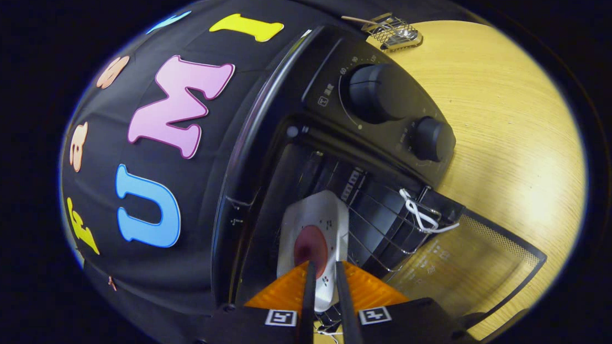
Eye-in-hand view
Input: When you look at this photo, can you tell me which of the two, point x=450, y=164 or the toaster oven at pixel x=353, y=149, is positioned farther away from the camera that took it?
Output: point x=450, y=164
Input: How far into the scene is point x=314, y=128, counting from the camera (inches)?
Output: about 3.3 inches
Input: How far is point x=179, y=205 to point x=236, y=247 (inches)?
Output: about 22.4 inches
